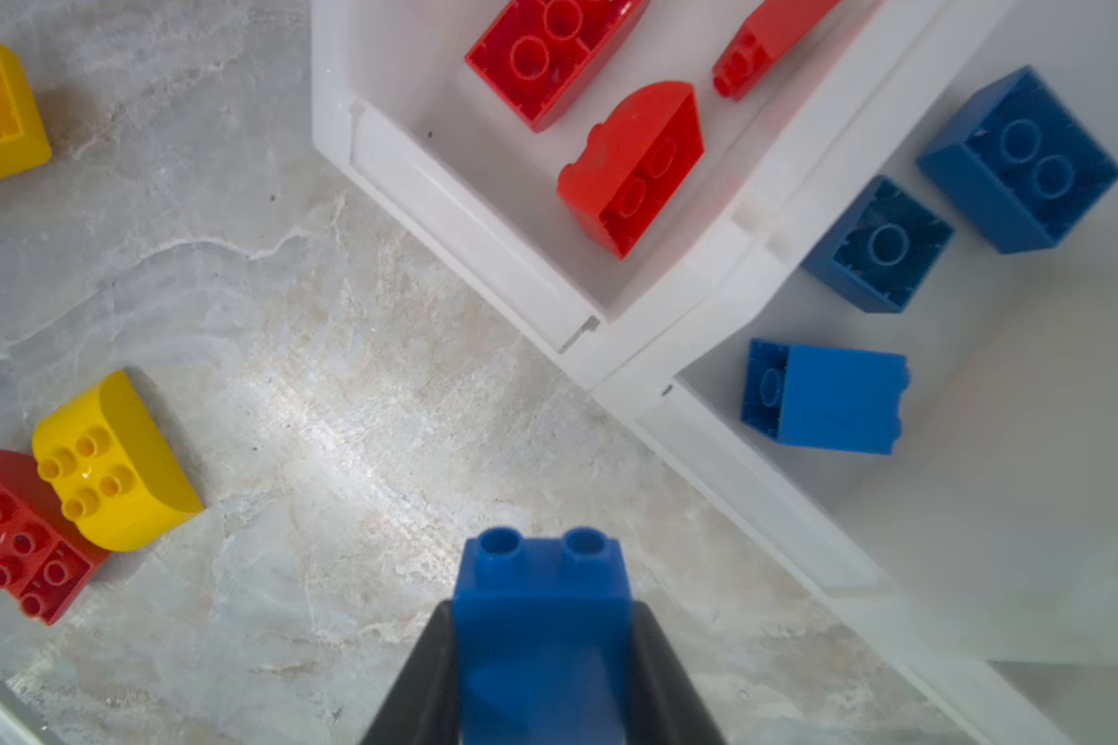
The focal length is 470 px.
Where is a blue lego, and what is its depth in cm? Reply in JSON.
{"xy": [1015, 162], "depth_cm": 15.7}
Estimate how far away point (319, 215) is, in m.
0.189
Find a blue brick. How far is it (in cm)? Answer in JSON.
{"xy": [823, 396], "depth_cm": 15.4}
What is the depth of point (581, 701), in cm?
8.5
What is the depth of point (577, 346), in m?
0.148
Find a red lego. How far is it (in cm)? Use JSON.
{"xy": [571, 16], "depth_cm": 15.9}
